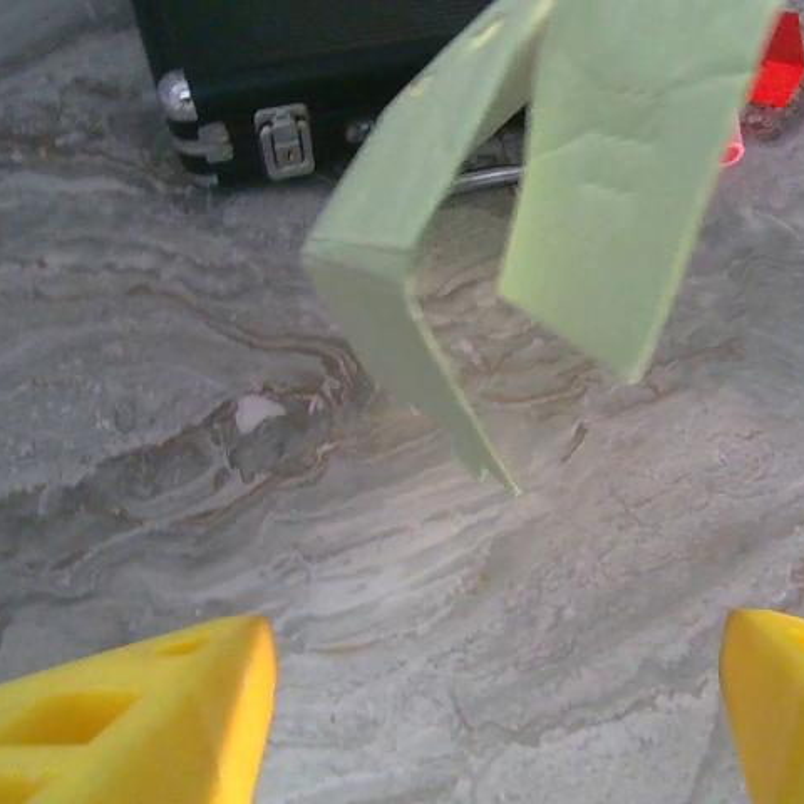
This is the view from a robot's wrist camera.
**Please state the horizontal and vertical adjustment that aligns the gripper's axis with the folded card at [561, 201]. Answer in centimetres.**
To center the folded card at [561, 201] on the tool axis, the gripper moves 0.9 cm to the right and 5.8 cm up.

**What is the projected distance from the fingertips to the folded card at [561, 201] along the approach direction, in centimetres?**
The along-axis distance from the fingertips to the folded card at [561, 201] works out to 2.1 cm.

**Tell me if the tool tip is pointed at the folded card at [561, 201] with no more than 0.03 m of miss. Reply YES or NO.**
NO

